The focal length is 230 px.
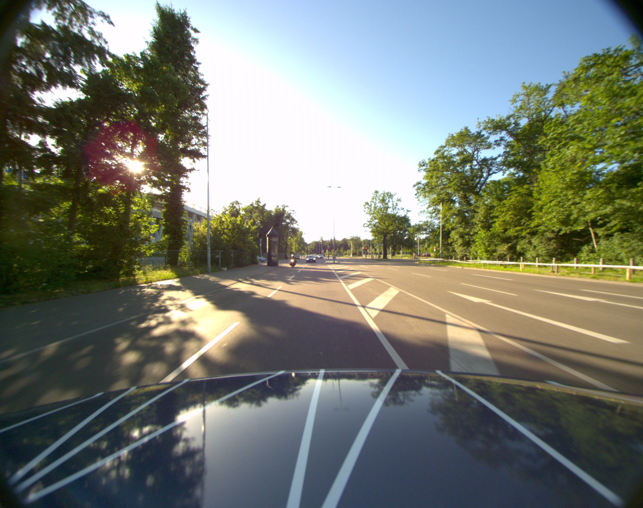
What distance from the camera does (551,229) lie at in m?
20.6

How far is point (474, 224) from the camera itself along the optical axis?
33048 millimetres

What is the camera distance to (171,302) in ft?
28.2

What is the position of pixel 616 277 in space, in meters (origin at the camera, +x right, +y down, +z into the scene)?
(15.40, 1.10, 11.84)

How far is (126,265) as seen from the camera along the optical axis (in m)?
12.7

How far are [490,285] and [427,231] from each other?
35.8 m

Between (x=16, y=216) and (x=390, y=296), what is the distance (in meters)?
13.4

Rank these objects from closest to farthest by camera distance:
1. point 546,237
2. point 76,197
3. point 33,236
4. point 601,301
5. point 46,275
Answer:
point 601,301
point 33,236
point 46,275
point 76,197
point 546,237

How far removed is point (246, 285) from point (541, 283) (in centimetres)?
1531

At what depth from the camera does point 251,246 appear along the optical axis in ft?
103

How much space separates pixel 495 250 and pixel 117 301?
107ft

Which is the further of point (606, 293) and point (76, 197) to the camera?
point (76, 197)

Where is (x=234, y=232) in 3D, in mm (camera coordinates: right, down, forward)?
(-11061, -3021, 28396)

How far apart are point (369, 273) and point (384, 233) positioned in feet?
132

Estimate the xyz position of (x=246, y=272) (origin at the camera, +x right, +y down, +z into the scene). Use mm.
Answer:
(-7028, 1520, 20882)

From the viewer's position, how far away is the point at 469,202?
3544 centimetres

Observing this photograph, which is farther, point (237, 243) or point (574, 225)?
point (237, 243)

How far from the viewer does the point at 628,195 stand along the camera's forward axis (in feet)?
44.0

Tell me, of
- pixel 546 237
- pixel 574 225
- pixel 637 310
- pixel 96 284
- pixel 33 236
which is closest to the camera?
pixel 637 310

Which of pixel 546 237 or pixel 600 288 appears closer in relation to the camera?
pixel 600 288

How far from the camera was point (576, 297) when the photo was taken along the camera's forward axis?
296 inches

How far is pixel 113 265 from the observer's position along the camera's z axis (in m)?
12.6

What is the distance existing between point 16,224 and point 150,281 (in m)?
6.23
